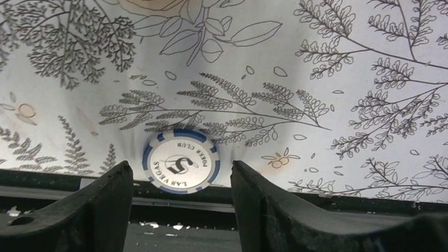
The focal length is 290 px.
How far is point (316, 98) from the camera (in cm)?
13.4
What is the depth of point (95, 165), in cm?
15.7
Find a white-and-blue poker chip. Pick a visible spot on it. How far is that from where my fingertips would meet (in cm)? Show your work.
Where the fingertips would meet: pixel (182, 168), depth ~ 14.9 cm
White-and-blue poker chip: pixel (181, 162), depth ~ 15.4 cm
Forward = object depth - fingertip depth = 15.4 - 14.9 = 0.5 cm
Right of the fingertips ~ 0.0 cm
Down from the fingertips ~ -0.2 cm
Straight-line distance = sqrt(forward**2 + right**2 + down**2) = sqrt(0.5**2 + 0.0**2 + (-0.2)**2) = 0.5 cm
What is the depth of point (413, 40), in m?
0.119
